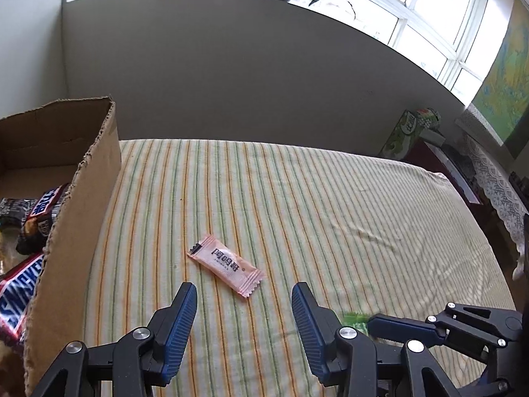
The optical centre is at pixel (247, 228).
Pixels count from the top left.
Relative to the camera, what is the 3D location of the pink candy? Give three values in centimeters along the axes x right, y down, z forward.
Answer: (-1.2, 2.4, 15.0)
